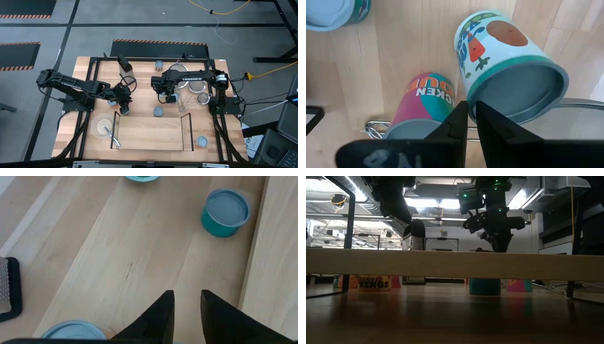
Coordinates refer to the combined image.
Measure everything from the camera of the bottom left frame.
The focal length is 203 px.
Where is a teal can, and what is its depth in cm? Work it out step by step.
Location: (225, 210)
Endpoints: (206, 230), (241, 194)
Size in pixels = sqrt((241 - 206)^2 + (230 - 194)^2) = 50 px
Real size: about 7.3 cm
Depth = focal length * real size / size in pixels = 203 * 7.3 / 50 = 29.6 cm
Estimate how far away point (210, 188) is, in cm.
33.4
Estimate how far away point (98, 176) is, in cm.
31.8
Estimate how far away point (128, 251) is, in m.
0.282
